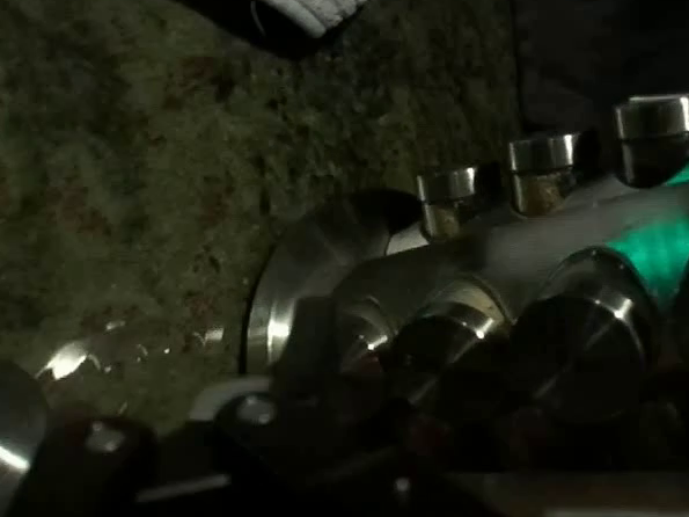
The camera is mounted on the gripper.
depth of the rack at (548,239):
32.6 cm.
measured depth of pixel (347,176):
47.6 cm.
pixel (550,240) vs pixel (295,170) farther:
Pixel (295,170).
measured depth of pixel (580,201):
35.1 cm.
